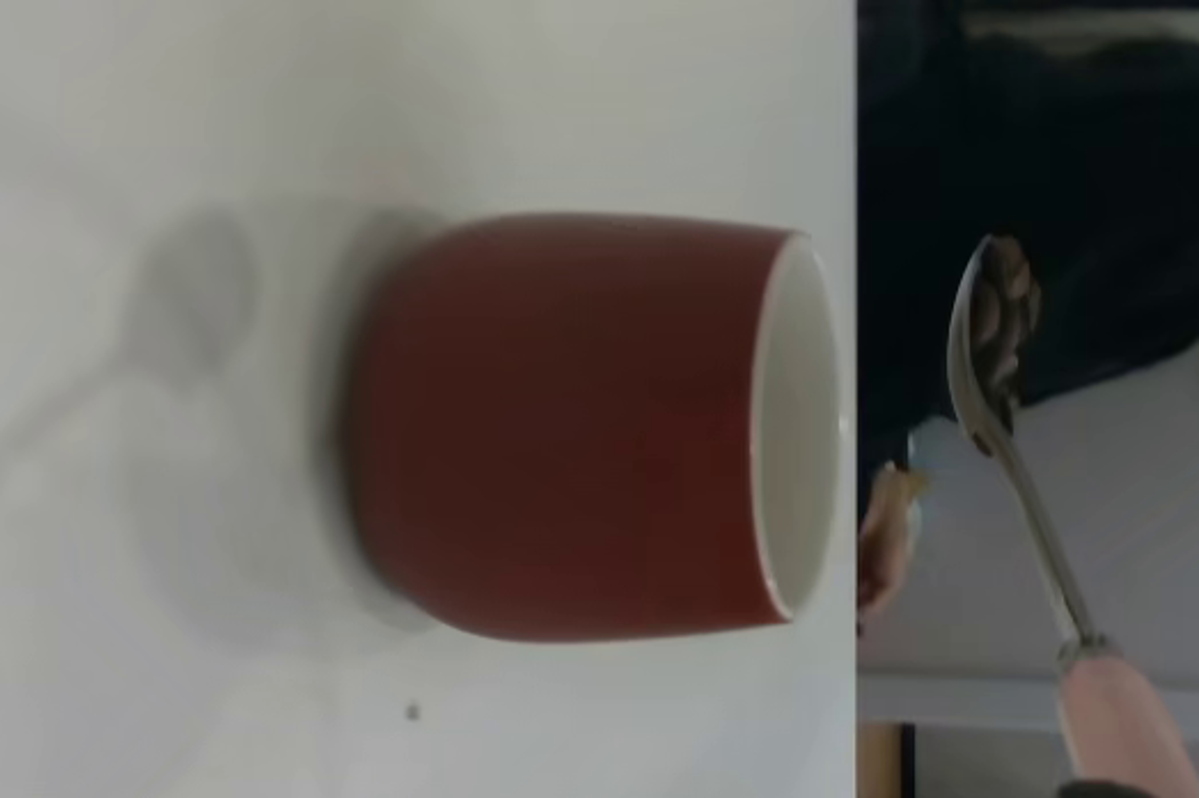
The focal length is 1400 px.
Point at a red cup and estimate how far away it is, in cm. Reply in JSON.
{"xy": [581, 423], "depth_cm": 26.3}
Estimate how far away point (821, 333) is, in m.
0.312
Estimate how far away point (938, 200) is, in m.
1.048
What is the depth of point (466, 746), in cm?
34.9
